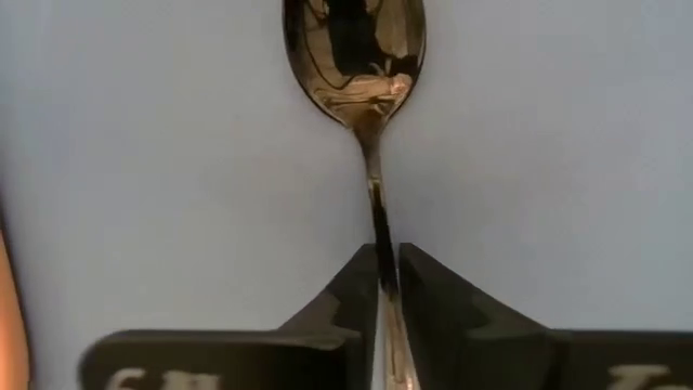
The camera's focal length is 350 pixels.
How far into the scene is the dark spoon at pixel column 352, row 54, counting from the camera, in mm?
Depth: 97mm.
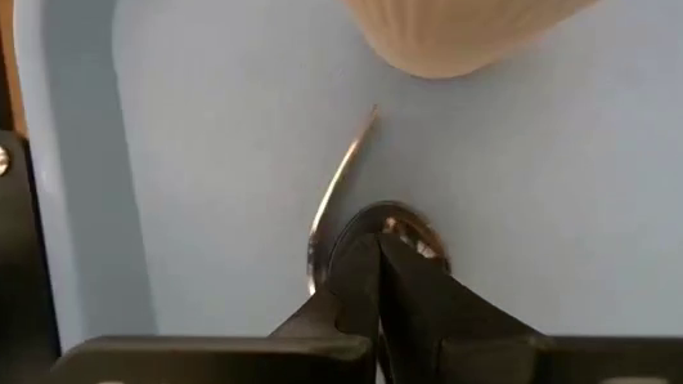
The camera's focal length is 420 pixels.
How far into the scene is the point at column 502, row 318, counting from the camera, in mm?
Depth: 64mm.
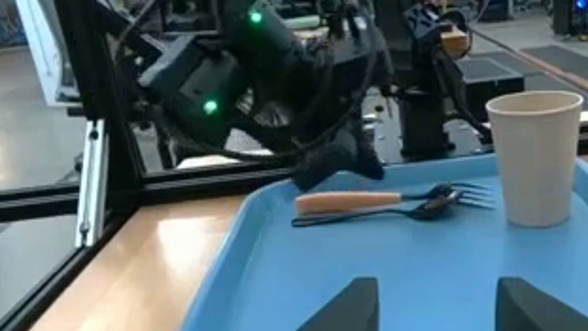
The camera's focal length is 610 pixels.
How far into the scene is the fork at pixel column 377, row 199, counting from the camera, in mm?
Depth: 604mm.
